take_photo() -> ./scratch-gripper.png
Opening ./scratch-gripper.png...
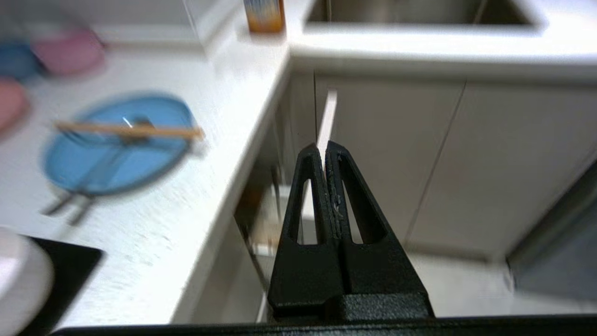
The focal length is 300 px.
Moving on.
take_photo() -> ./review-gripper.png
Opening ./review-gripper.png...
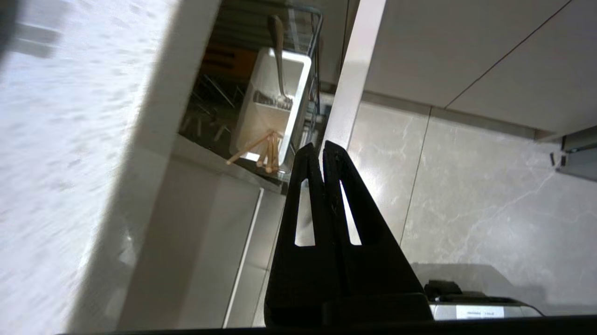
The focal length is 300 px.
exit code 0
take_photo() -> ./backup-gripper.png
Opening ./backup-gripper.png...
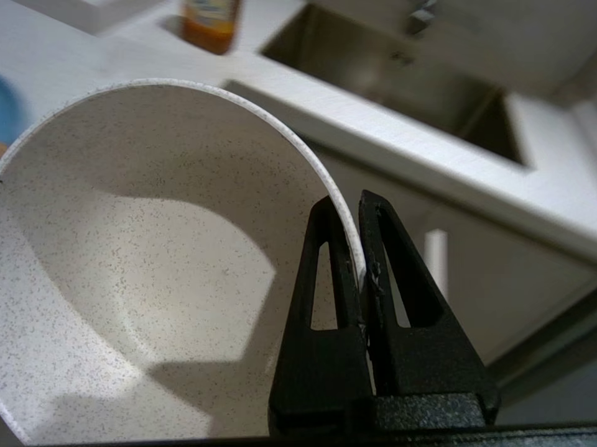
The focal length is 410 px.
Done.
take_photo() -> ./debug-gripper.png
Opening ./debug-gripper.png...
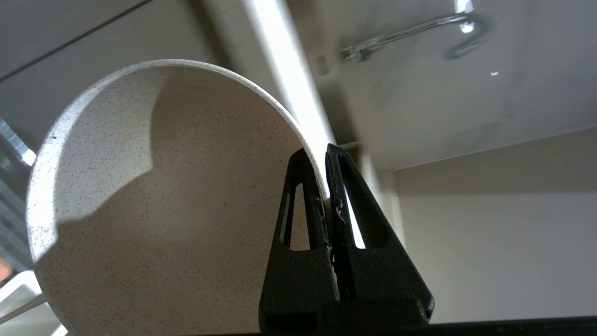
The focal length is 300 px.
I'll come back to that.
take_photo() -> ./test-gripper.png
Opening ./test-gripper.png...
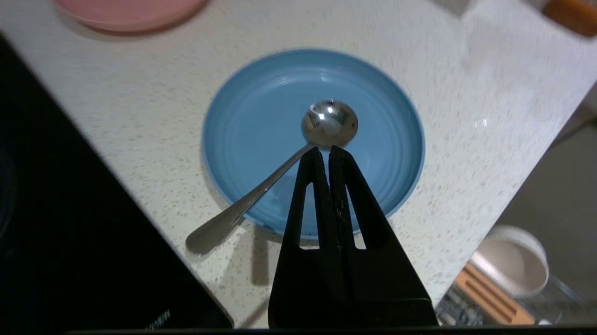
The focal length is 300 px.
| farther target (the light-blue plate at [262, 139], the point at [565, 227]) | The point at [565, 227] |
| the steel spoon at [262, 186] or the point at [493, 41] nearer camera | The steel spoon at [262, 186] |
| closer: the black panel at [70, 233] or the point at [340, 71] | The black panel at [70, 233] |
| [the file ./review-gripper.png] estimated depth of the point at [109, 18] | 15.7 centimetres |
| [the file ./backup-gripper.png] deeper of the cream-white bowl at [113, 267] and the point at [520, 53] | The point at [520, 53] |
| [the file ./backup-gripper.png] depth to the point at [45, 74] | 48.6 centimetres |
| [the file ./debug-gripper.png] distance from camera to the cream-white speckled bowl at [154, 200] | 18.3 centimetres |
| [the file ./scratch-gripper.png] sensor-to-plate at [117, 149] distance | 44.0 centimetres |
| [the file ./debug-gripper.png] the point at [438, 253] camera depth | 69.0 centimetres |
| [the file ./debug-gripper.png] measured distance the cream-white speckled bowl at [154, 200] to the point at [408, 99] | 88.3 centimetres |
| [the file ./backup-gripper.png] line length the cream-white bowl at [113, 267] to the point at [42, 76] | 40.3 centimetres |
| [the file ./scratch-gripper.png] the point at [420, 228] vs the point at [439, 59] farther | The point at [420, 228] |
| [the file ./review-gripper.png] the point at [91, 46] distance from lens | 15.7 centimetres |
